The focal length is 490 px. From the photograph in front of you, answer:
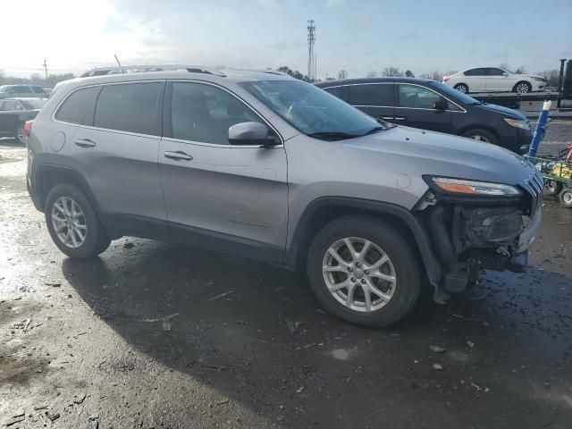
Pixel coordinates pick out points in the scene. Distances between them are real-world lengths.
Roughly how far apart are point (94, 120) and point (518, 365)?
4.24 metres

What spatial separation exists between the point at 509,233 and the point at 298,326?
5.44ft

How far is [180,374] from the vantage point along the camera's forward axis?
125 inches

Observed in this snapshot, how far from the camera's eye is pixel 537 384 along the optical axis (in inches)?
118

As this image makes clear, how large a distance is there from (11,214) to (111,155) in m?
3.79

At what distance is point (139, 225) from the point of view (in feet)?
15.3

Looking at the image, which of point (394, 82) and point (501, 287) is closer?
point (501, 287)

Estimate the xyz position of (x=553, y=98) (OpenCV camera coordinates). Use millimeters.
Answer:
(8864, -3833, 16281)

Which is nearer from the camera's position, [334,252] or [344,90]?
[334,252]

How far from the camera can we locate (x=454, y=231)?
334cm

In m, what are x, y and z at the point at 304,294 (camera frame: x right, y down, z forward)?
(0.16, 0.70, 4.33)

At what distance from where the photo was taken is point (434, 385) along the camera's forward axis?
9.87ft

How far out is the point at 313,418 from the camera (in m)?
2.72

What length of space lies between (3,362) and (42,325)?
0.53 m

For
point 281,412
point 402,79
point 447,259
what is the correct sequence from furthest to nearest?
point 402,79 > point 447,259 > point 281,412

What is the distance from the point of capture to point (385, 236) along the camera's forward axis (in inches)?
136

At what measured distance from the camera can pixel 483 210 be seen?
130 inches

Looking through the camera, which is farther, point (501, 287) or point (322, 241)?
point (501, 287)

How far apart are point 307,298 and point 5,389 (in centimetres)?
229

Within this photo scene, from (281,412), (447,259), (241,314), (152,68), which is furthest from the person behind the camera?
(152,68)

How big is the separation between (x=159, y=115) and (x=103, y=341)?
78.5 inches

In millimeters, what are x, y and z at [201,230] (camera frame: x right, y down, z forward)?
(-730, 135, 4250)

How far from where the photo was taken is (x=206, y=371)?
3203 millimetres
